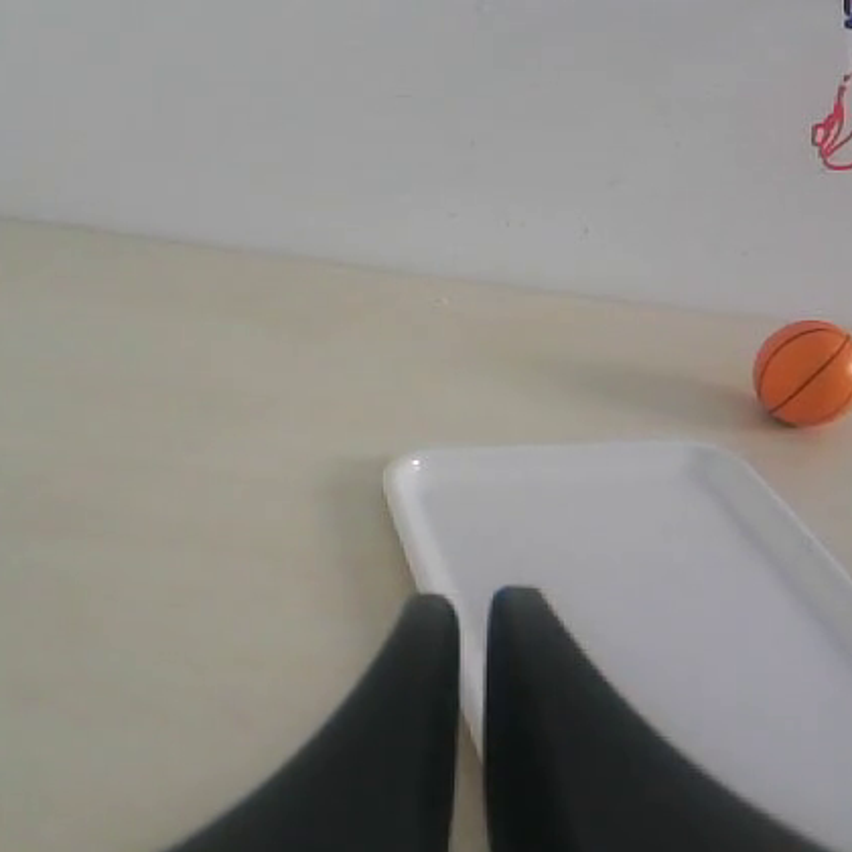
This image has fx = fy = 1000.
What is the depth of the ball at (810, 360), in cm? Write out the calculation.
True size: about 5.7 cm
Edge pixels: (810, 321), (810, 424)
Apparent size = 424 - 321 = 103 px
Depth = focal length * true size / apparent size = 1000 * 5.7 / 103 = 55.3 cm
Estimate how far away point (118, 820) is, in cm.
30.0
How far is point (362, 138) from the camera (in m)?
0.618
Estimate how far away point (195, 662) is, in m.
0.357
